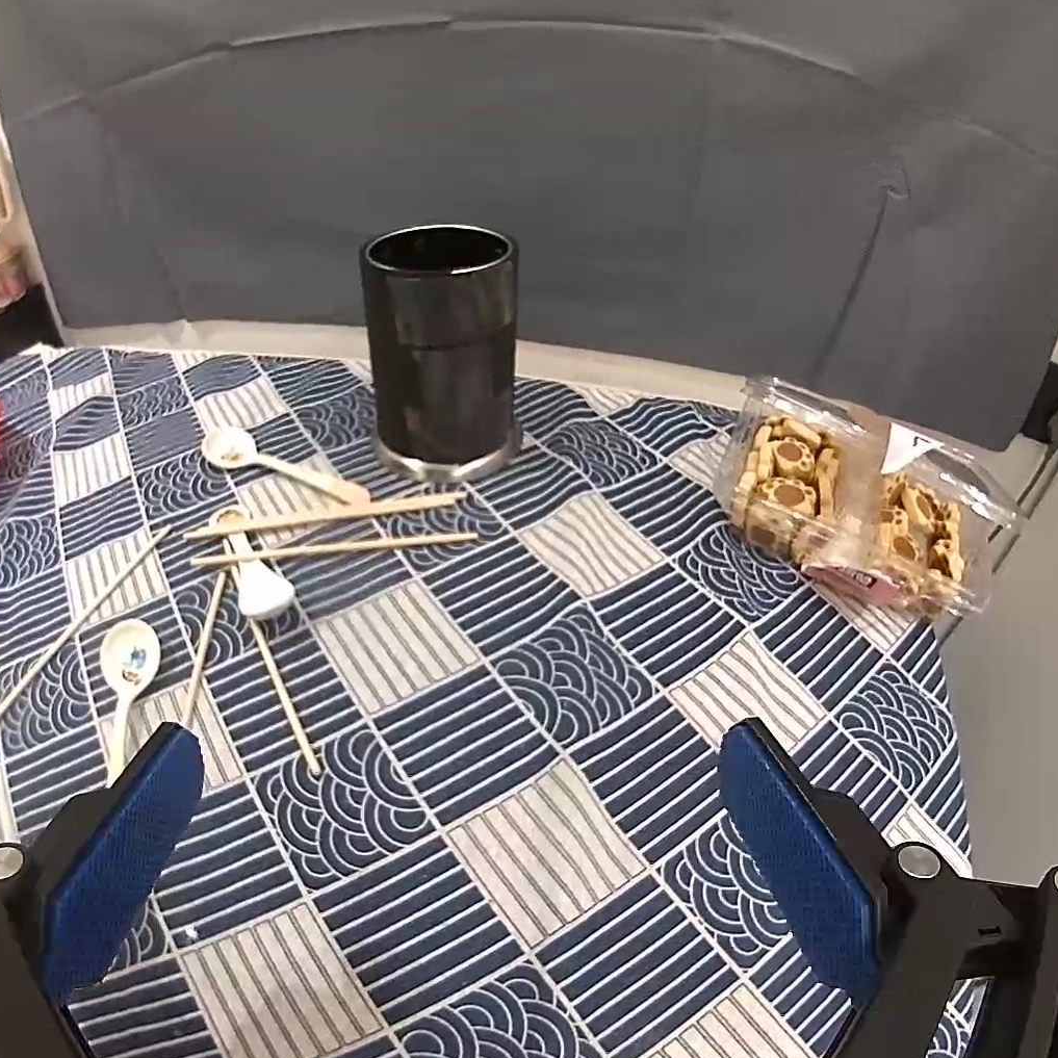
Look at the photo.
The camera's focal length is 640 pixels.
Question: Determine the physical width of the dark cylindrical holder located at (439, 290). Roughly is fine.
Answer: 10 cm

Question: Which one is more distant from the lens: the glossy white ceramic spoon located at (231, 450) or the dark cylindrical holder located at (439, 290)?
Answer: The glossy white ceramic spoon

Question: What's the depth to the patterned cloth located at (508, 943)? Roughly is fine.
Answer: 25 cm

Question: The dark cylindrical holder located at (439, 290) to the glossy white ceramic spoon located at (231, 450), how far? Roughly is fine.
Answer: 23 cm

